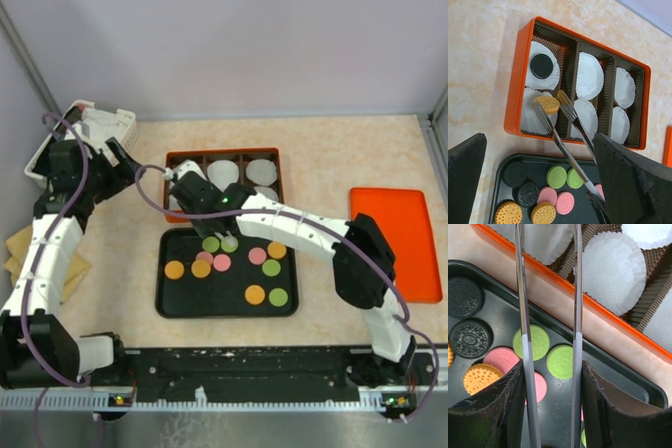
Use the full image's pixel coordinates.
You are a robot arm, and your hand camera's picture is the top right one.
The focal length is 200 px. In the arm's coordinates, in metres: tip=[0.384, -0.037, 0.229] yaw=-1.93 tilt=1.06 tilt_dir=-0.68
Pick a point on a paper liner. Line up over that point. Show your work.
Paper liner: pixel (531, 121)
Where the gripper would land: (476, 134)
Error right in the picture: about 0.095 m
Error up in the picture: about 0.025 m
Picture right, in the arm's axes = (cos(yaw), sin(yaw)) = (cos(-1.93), sin(-1.93)) = (-0.352, -0.936)
Picture up, in the arm's axes = (-sin(yaw), cos(yaw)) = (0.936, -0.352)
Move = error right * picture right + error up * picture up = 0.095 * (-0.352, -0.936) + 0.025 * (0.936, -0.352) = (-0.010, -0.098) m
Target = tip + move = (0.384, -0.037) + (-0.010, -0.098) = (0.374, -0.135) m
Length of the move = sqrt((-0.010)^2 + (-0.098)^2) = 0.099 m
Lined up before the move (within 0.02 m)? 0.099 >= 0.02, so no
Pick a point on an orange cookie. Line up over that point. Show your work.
Orange cookie: pixel (546, 104)
Where the gripper would land: (476, 134)
Error right in the picture: about 0.118 m
Error up in the picture: about 0.056 m
Picture right, in the arm's axes = (cos(yaw), sin(yaw)) = (cos(-1.93), sin(-1.93)) = (-0.352, -0.936)
Picture up, in the arm's axes = (-sin(yaw), cos(yaw)) = (0.936, -0.352)
Move = error right * picture right + error up * picture up = 0.118 * (-0.352, -0.936) + 0.056 * (0.936, -0.352) = (0.011, -0.130) m
Target = tip + move = (0.384, -0.037) + (0.011, -0.130) = (0.395, -0.167) m
Length of the move = sqrt(0.011^2 + (-0.130)^2) = 0.130 m
Lined up before the move (within 0.02 m)? 0.130 >= 0.02, so no
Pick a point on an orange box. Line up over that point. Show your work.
Orange box: pixel (514, 93)
Where the gripper would land: (476, 134)
Error right in the picture: about 0.053 m
Error up in the picture: about 0.069 m
Picture right, in the arm's axes = (cos(yaw), sin(yaw)) = (cos(-1.93), sin(-1.93)) = (-0.352, -0.936)
Picture up, in the arm's axes = (-sin(yaw), cos(yaw)) = (0.936, -0.352)
Move = error right * picture right + error up * picture up = 0.053 * (-0.352, -0.936) + 0.069 * (0.936, -0.352) = (0.046, -0.074) m
Target = tip + move = (0.384, -0.037) + (0.046, -0.074) = (0.430, -0.111) m
Length of the move = sqrt(0.046^2 + (-0.074)^2) = 0.087 m
Lined up before the move (within 0.02 m)? 0.087 >= 0.02, so no
